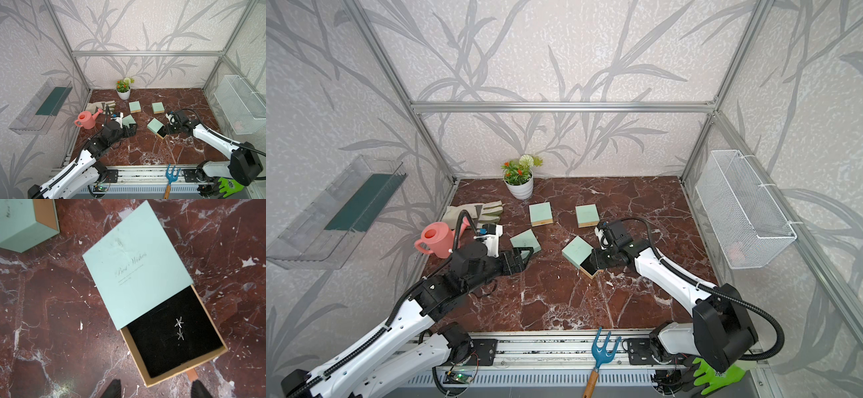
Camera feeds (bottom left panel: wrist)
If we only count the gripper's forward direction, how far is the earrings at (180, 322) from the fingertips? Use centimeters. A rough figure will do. 7
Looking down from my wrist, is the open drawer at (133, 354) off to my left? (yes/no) Yes.
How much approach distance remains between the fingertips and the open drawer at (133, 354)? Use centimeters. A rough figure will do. 6
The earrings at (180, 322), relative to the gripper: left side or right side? right
